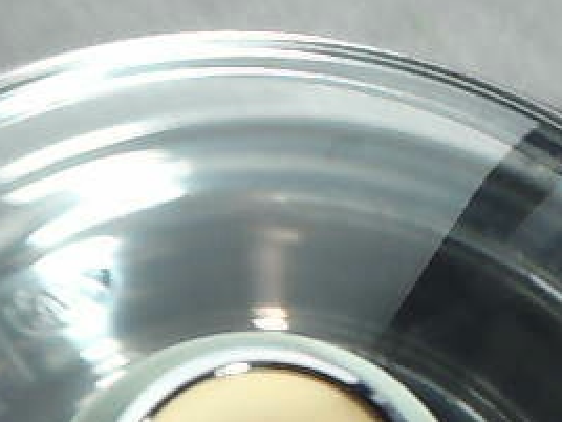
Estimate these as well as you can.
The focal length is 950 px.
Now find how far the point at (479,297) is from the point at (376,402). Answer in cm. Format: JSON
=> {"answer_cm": 6.9}
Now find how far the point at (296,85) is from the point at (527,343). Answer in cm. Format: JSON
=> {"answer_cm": 6.6}
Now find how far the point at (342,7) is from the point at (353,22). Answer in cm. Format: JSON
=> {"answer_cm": 0.9}
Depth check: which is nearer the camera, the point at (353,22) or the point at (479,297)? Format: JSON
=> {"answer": "point at (479,297)"}
